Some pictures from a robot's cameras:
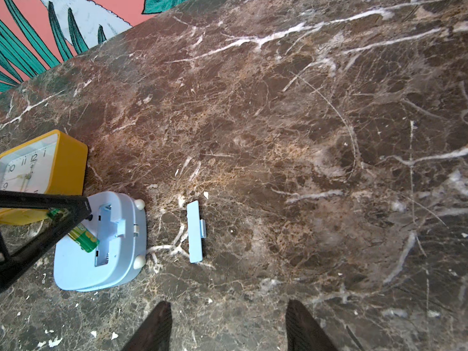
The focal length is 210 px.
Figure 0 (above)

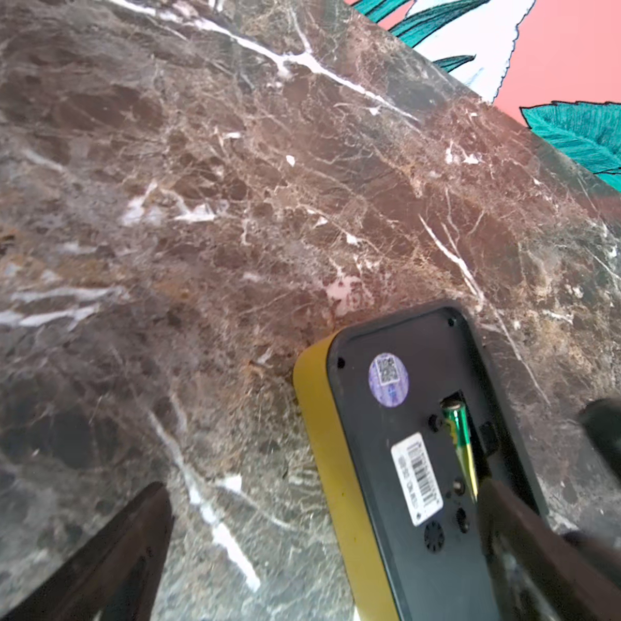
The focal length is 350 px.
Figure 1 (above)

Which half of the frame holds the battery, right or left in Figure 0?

Left

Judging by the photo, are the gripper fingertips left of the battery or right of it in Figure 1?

Left

